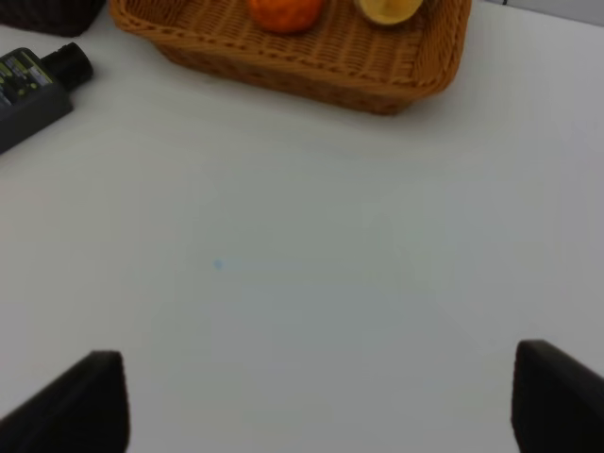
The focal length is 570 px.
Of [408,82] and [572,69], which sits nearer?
[408,82]

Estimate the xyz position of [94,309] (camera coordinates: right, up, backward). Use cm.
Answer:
(-15.1, -5.7, -41.9)

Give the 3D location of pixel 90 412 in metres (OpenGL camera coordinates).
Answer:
(-0.037, -0.032, -0.101)

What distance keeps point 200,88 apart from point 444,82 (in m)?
0.219

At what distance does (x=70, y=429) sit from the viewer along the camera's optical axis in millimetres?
95

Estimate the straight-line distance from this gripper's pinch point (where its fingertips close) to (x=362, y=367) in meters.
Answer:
0.307

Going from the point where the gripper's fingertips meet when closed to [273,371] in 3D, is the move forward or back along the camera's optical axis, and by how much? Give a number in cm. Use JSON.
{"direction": "forward", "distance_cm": 28.9}

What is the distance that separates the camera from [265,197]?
483 millimetres

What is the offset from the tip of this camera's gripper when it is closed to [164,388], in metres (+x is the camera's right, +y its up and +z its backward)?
(-0.098, -0.079, -0.277)

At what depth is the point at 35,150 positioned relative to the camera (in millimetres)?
476

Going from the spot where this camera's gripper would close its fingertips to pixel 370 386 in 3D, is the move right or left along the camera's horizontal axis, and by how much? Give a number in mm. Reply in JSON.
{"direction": "right", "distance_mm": 44}

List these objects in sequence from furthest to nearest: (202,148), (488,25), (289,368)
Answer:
1. (488,25)
2. (202,148)
3. (289,368)

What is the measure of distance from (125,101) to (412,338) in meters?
0.321

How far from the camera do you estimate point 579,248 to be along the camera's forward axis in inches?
19.00

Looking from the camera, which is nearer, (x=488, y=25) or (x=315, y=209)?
(x=315, y=209)

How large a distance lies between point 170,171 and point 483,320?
0.919 feet

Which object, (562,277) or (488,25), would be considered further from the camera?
(488,25)

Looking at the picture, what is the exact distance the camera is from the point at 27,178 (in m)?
0.463

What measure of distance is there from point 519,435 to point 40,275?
38.9 cm

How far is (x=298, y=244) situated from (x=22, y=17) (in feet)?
1.140

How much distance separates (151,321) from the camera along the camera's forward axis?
41.9 centimetres

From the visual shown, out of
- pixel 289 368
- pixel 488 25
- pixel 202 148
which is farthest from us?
pixel 488 25

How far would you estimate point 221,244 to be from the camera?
1.498 ft

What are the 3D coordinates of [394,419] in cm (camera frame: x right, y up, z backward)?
(6.3, -13.1, -40.0)

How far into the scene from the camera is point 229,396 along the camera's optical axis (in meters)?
0.398

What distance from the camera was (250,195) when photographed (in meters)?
0.482

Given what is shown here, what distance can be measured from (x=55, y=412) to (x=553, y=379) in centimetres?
8.3
